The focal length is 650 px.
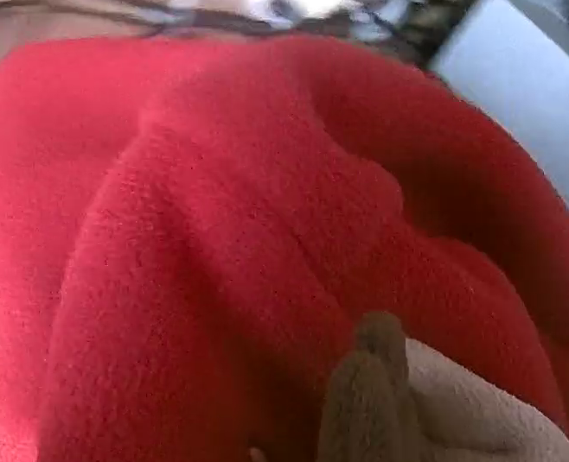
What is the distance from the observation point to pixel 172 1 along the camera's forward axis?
0.40m

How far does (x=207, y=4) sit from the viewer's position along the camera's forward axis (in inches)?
16.54

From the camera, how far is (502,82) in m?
0.46

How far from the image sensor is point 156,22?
1.209 feet
